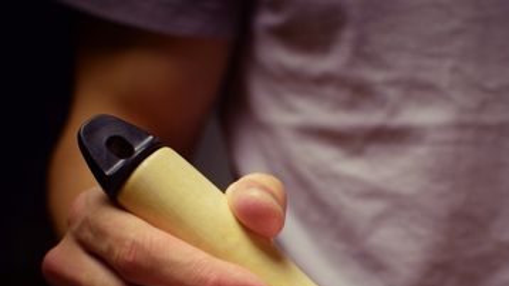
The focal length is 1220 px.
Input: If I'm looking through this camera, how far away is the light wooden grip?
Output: 44.2cm
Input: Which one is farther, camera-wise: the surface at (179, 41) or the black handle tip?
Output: The surface at (179, 41)
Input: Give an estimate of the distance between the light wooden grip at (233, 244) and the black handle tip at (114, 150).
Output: 5.4cm
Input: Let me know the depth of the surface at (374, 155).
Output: 63.4cm
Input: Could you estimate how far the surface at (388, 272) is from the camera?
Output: 62.7cm
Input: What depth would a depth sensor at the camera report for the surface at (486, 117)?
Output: 61.7cm
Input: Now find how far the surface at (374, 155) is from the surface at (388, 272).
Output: 6.1cm
